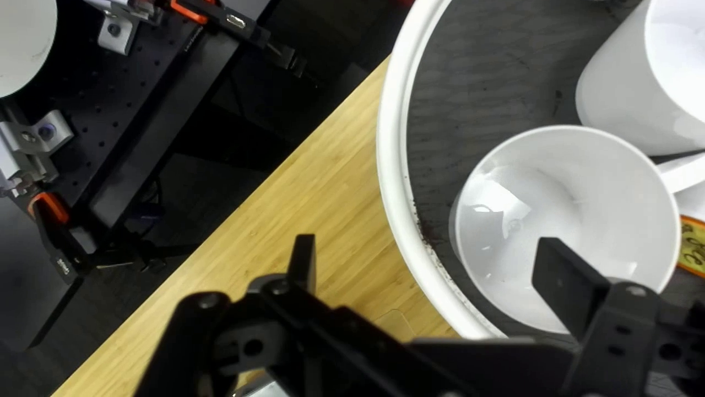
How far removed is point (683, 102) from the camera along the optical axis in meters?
0.139

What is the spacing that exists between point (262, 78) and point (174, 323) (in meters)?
1.120

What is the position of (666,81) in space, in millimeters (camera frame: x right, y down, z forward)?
(111, -42, 143)

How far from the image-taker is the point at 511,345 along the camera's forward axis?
0.096m

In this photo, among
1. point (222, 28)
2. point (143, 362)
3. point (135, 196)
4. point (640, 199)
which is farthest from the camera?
point (143, 362)

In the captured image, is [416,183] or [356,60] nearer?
[416,183]

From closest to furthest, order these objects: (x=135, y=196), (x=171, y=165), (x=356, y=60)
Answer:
(x=135, y=196) → (x=356, y=60) → (x=171, y=165)

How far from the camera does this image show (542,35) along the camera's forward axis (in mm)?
224

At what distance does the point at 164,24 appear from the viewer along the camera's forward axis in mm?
413

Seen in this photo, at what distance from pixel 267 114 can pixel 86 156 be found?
2.344ft

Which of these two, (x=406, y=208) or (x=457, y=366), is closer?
(x=457, y=366)

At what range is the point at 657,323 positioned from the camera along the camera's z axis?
3.80 inches

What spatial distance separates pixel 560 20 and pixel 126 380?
0.533 m

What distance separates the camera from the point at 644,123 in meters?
0.165

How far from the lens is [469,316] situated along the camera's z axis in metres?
0.220

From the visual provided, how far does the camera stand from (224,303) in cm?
10.8

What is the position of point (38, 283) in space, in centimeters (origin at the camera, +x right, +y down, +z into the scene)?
(-33.8, 8.9, 43.6)

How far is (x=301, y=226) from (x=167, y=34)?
23.7 cm

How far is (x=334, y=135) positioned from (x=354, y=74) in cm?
69.9

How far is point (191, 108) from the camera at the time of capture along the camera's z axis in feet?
1.352

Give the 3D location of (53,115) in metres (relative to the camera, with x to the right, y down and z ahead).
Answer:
(-0.312, -0.088, 0.422)

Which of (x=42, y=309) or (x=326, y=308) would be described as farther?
(x=42, y=309)

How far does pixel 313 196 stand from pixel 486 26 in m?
0.247
